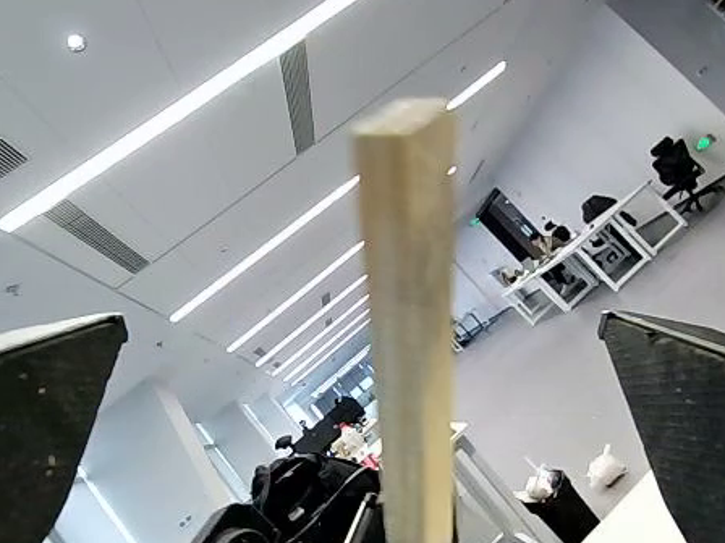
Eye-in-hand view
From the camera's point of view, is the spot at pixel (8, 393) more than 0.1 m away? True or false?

false

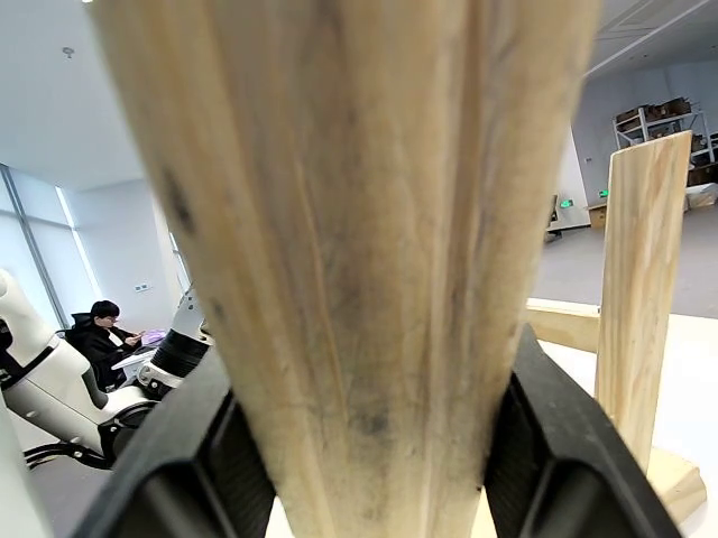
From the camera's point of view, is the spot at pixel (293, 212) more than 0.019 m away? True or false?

true

